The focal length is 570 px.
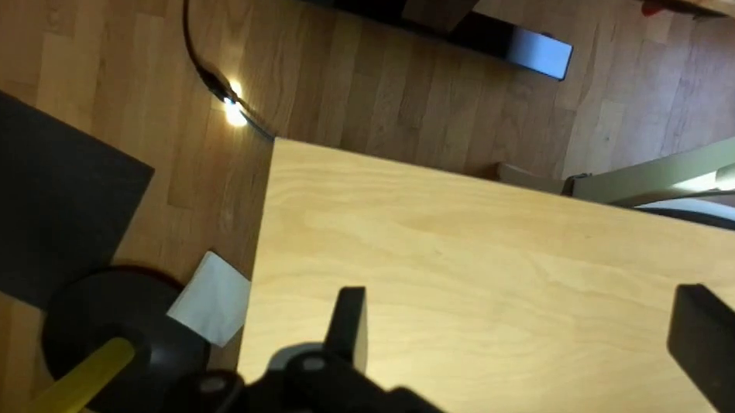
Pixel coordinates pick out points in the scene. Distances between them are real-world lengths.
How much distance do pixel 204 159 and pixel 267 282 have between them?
2.553ft

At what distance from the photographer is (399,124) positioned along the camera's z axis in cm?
125.5

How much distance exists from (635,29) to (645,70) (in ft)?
0.308

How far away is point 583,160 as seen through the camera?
1286mm

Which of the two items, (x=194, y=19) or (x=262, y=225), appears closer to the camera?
(x=262, y=225)

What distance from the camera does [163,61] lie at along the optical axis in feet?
4.056

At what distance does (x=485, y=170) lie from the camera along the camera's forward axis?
1.277 metres

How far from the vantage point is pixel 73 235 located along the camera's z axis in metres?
1.283

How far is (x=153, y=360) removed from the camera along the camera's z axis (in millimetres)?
1267

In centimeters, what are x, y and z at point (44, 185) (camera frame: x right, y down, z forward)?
(-68.0, -4.3, 127.1)

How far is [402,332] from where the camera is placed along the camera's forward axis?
563 mm

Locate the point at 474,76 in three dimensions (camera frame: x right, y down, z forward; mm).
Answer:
(235, -284, 1246)

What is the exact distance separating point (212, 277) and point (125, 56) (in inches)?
19.46

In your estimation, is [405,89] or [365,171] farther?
[405,89]

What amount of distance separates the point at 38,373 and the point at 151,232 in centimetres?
41.8

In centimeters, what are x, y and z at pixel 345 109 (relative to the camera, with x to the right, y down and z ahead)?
(-4.6, -20.9, 124.8)

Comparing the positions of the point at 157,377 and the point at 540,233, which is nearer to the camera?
the point at 540,233

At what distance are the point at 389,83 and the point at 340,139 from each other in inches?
6.29

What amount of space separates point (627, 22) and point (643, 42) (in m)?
0.060

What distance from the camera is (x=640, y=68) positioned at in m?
1.266

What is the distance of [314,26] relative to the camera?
48.13 inches
